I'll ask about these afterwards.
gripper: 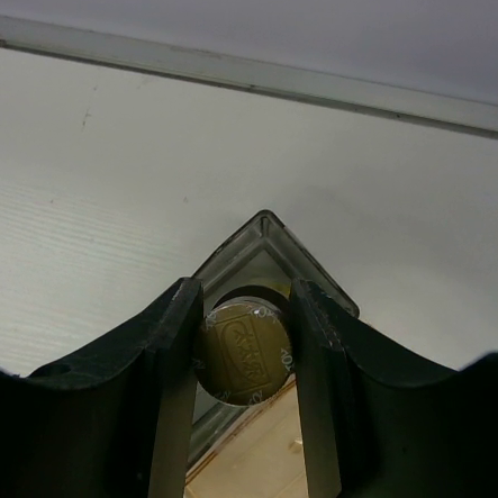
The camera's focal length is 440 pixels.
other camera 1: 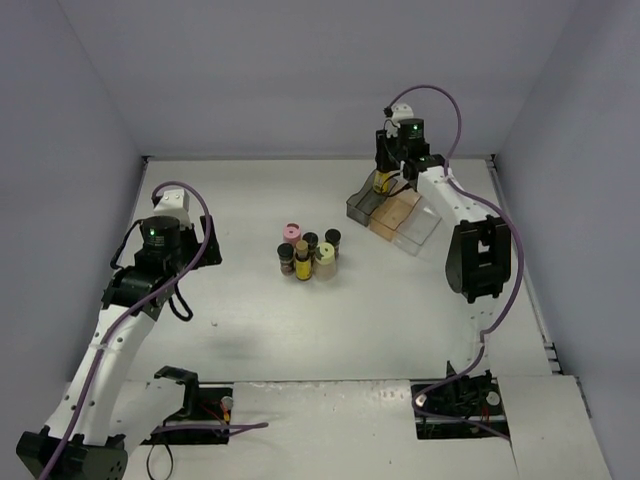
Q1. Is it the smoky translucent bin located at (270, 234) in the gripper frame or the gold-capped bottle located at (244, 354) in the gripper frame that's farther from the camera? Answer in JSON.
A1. {"answer": "smoky translucent bin"}

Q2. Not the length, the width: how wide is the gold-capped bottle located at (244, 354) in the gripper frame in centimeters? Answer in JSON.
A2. {"answer_cm": 2.6}

